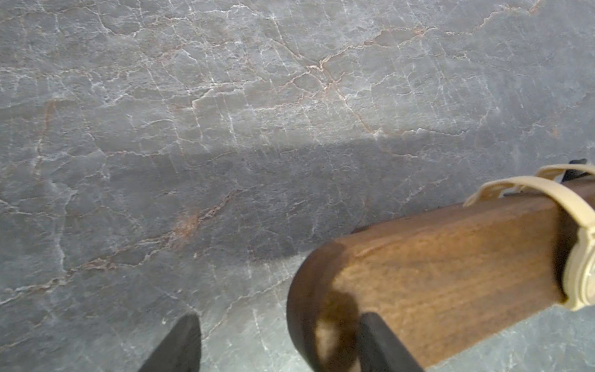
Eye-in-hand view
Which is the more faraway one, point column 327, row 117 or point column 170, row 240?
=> Point column 327, row 117.
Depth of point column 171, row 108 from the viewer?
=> 17.5 centimeters.
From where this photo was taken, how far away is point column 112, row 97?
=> 16.3 centimeters.
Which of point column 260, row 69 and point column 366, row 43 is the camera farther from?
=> Point column 366, row 43.
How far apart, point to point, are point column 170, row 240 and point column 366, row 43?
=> 21.7 centimeters.
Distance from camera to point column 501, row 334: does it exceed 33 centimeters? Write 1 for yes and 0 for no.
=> 0
